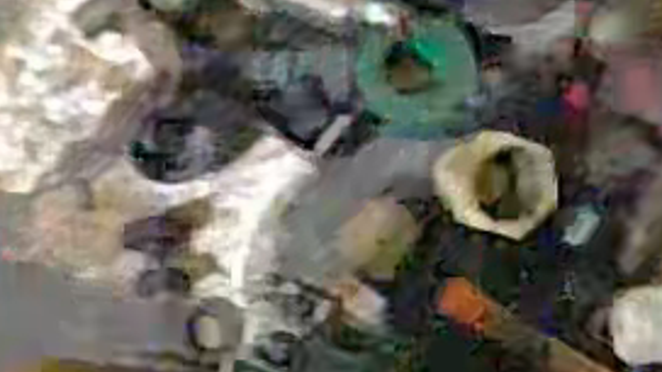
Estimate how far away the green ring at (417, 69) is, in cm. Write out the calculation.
Edges: (354, 76), (482, 76)
True span ≈ 4.8 cm
Span in the image = 482 - 354 = 128 px
Focal length ≈ 1360 px
Distance from the camera = focal length · true span / span in the image = 1360 · 4.8 / 128 = 51.0 cm
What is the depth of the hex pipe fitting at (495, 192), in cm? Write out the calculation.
Edges: (432, 185), (559, 185)
True span ≈ 4.5 cm
Span in the image = 559 - 432 = 127 px
Distance from the camera = focal length · true span / span in the image = 1360 · 4.5 / 127 = 48.2 cm
